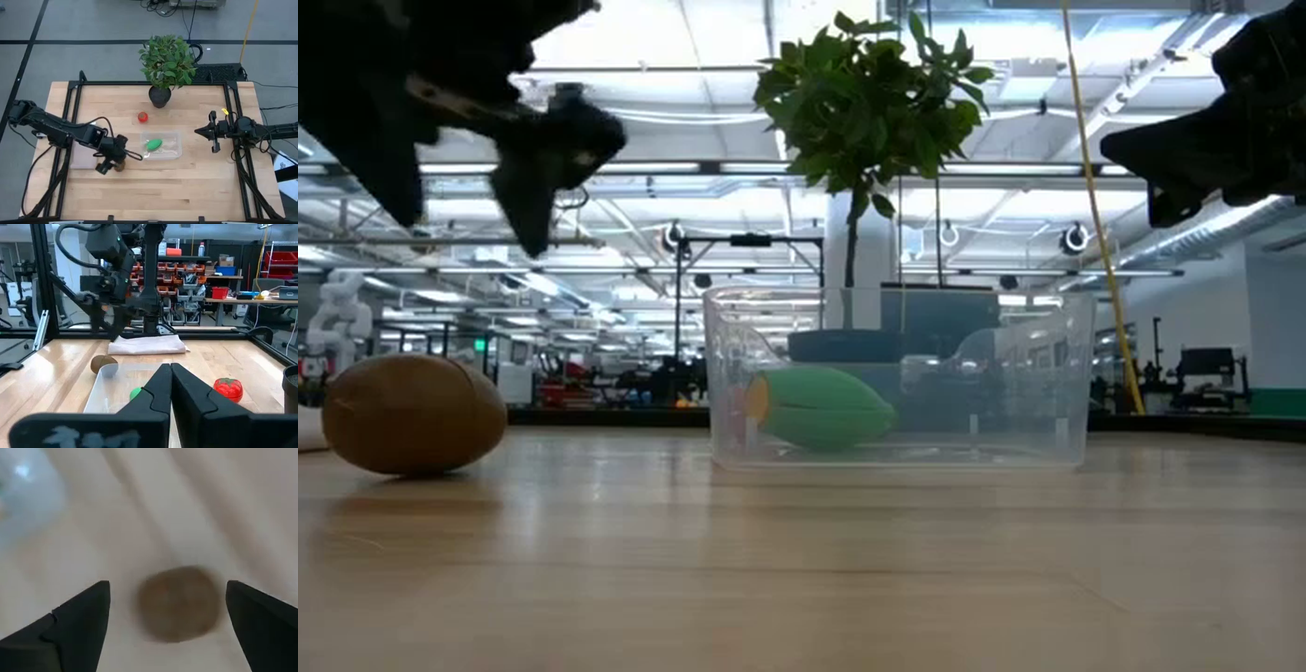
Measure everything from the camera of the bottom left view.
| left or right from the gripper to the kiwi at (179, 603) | right |
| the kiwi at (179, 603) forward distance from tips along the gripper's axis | 5.1 centimeters |
